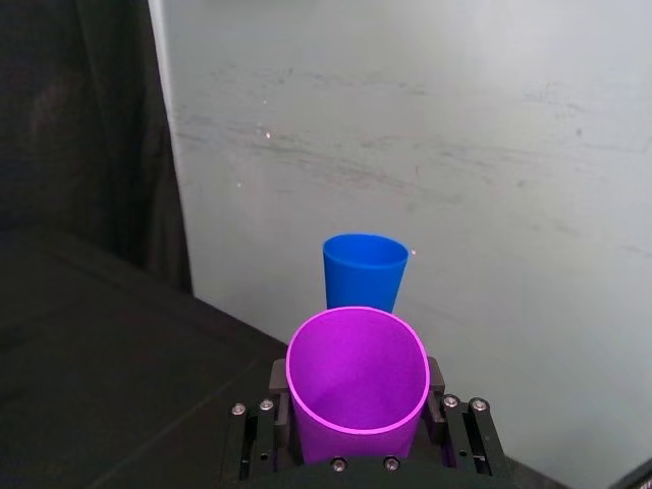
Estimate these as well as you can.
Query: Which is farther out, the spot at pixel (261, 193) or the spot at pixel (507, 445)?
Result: the spot at pixel (261, 193)
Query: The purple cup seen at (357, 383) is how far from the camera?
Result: 0.171 metres
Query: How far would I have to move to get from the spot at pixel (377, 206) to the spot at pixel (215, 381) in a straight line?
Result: 0.377 metres
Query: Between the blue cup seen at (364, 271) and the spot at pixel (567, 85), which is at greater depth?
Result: the spot at pixel (567, 85)
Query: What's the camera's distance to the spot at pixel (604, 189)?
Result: 0.460 metres
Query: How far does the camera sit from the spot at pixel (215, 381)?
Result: 0.407 metres
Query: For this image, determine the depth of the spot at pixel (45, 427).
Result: 0.342 metres
